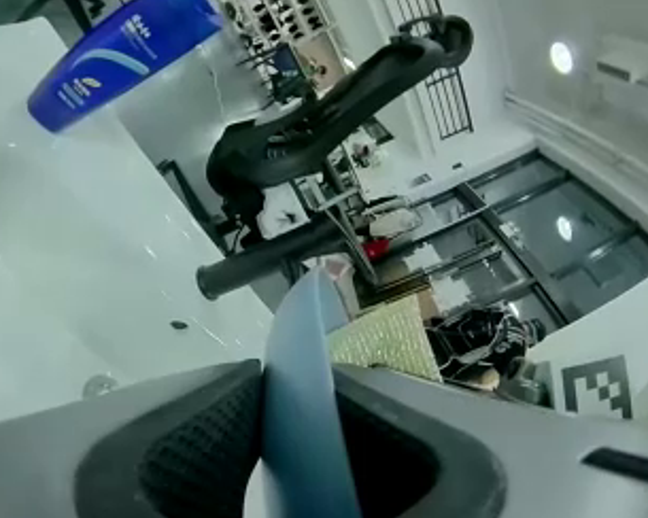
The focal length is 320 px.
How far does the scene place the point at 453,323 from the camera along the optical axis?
2390mm

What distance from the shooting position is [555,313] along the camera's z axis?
12.945ft

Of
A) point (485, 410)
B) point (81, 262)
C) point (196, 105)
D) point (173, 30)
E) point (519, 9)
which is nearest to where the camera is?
point (485, 410)

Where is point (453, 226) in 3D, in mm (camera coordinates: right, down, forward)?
(2227, -524, 5388)

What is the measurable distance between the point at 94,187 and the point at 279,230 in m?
0.56

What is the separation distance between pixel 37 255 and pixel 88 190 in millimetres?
81

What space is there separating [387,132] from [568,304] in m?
4.62

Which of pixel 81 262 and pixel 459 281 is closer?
pixel 81 262

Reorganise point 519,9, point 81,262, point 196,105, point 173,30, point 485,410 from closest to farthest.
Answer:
point 485,410
point 173,30
point 81,262
point 196,105
point 519,9

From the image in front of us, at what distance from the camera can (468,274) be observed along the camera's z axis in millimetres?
4758

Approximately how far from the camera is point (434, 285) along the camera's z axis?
15.891ft

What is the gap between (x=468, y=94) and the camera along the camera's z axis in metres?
5.76

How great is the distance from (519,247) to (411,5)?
4462 millimetres

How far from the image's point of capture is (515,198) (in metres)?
5.25

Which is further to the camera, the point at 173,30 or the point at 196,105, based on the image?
the point at 196,105

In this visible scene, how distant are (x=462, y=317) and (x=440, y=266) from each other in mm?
2728

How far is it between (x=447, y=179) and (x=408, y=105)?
162.7cm

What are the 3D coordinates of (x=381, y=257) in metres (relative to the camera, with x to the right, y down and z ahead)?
(0.969, -0.009, 5.445)

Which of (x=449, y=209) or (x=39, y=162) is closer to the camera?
(x=39, y=162)

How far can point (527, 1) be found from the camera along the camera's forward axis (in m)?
3.92

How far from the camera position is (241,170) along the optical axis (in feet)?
2.59

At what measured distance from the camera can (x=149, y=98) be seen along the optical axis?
123.5 cm

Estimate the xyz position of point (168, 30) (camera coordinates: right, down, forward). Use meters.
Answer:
(-0.104, -0.156, 0.168)
